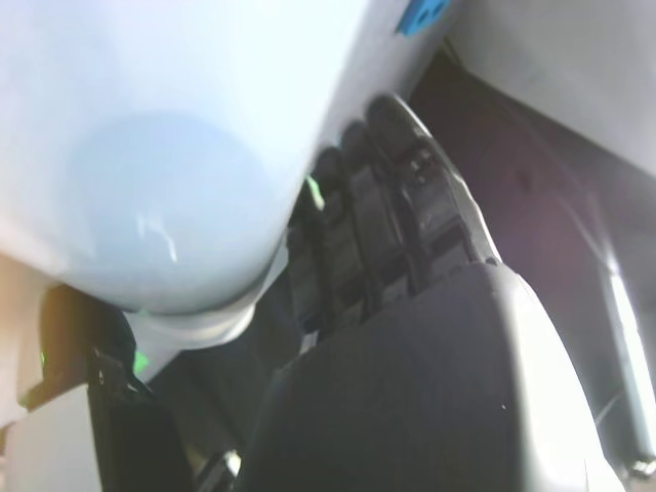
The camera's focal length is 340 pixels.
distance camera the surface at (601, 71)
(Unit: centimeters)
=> approx. 32.0 cm
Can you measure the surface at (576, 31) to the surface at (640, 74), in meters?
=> approx. 0.070 m
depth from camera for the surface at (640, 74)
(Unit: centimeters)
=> approx. 30.0 cm
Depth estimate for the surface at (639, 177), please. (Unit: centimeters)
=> approx. 38.0 cm
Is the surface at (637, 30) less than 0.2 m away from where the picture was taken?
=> no
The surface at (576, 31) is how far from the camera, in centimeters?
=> approx. 30.8 cm
